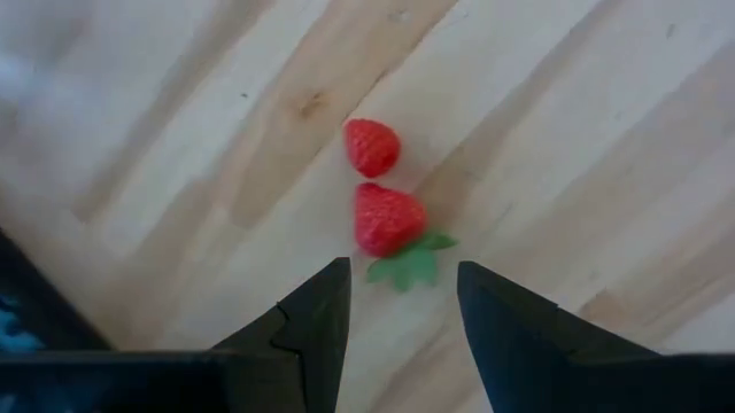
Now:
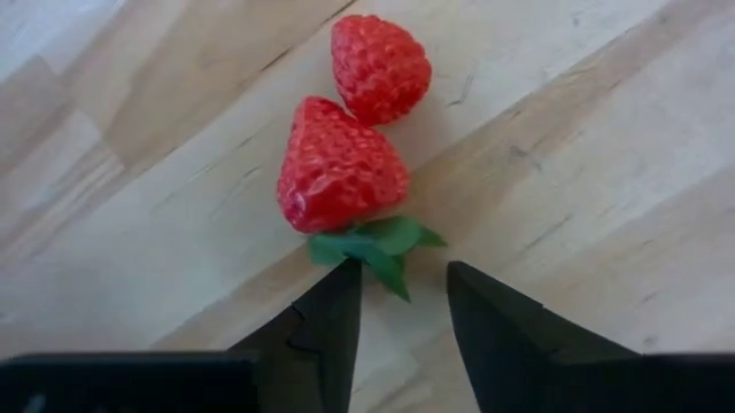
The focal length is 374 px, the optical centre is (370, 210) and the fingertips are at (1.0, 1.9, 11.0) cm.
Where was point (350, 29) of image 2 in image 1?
[351, 130]
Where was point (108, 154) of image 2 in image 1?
[234, 224]
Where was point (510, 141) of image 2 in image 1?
[460, 168]
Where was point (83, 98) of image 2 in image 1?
[217, 195]
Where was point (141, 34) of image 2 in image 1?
[244, 153]
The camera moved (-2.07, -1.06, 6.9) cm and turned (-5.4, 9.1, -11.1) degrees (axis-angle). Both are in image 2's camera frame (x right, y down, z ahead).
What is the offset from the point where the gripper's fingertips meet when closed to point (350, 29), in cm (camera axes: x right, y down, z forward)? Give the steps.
In image 1: (351, 130)
Lens distortion: small
Without the rotation = (351, 130) rotated by (5.4, -9.1, 11.1) degrees = (310, 82)
Disparity in y = 82 - 29 = 53 px
Pixels from centre = 82 - 210 = -128 px
Depth = (focal length * move down - pixels from centre * move ahead) / disparity = (374 * (-1.06) - (-128) * 6.9) / 53 = (-396.44 - (-883.2)) / 53 = 486.76 / 53 = 9.2 cm
Right of the camera = (x - centre x) * depth / focal length = (350 - 370) * 9.2 / 374 = -0.5 cm
Down from the camera = (y - centre y) * depth / focal length = (29 - 210) * 9.2 / 374 = -4.5 cm
From the fingertips = (right, down, depth) - fingertips = (-0.5, -4.5, 9.2) - (1.0, 1.9, 11.0) = (-1.5, -6.4, -1.8) cm
Would closing now pinch that exact spot? no
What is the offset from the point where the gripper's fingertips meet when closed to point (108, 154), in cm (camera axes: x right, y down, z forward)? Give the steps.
In image 1: (234, 224)
Lens distortion: small
Without the rotation = (234, 224) rotated by (5.4, -9.1, 11.1) degrees = (165, 154)
Disparity in x = 165 - 108 = 57 px
Pixels from centre = 165 - 370 = -205 px
Depth = (focal length * move right - pixels from centre * move ahead) / disparity = (374 * (-2.07) - (-205) * 6.9) / 57 = (-774.18 - (-1414.5)) / 57 = 640.32 / 57 = 11.2 cm
Right of the camera ~ -8.0 cm
Down from the camera ~ -1.7 cm
From the fingertips = (right, down, depth) - fingertips = (-8.0, -1.7, 11.2) - (1.0, 1.9, 11.0) = (-9.0, -3.6, 0.2) cm
Would closing now pinch that exact spot? no
